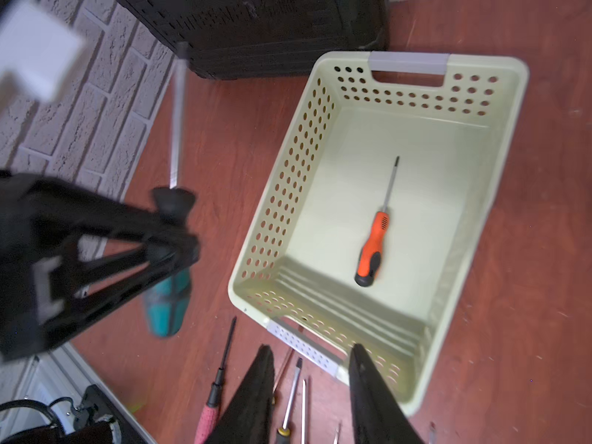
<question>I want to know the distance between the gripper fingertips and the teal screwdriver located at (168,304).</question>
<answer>12.0cm</answer>
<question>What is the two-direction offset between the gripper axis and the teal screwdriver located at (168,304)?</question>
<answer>left: 9.8cm / down: 3.2cm</answer>
